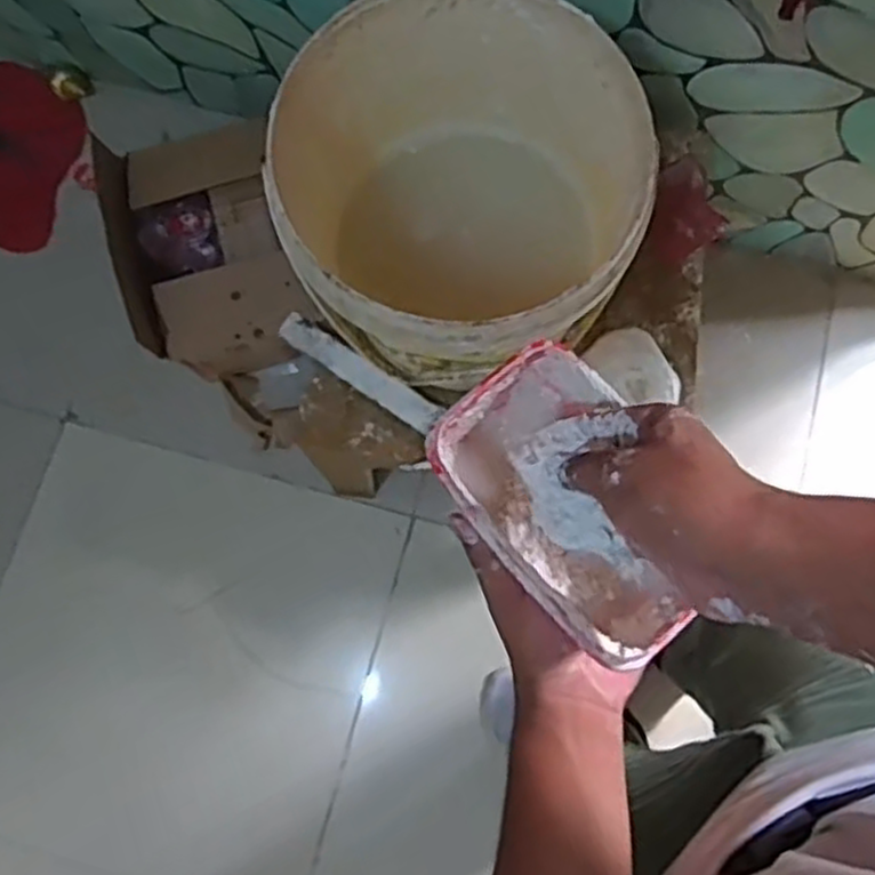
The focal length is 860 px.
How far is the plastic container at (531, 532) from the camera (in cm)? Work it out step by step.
Opposite edges: (482, 382), (683, 628)
Real size ≈ 17.4 cm
Size in the image = √((683 − 482)² + (628 − 382)²) = 318 px
Depth = focal length × real size / size in the image = 860 × 17.4 / 318 = 47.1 cm
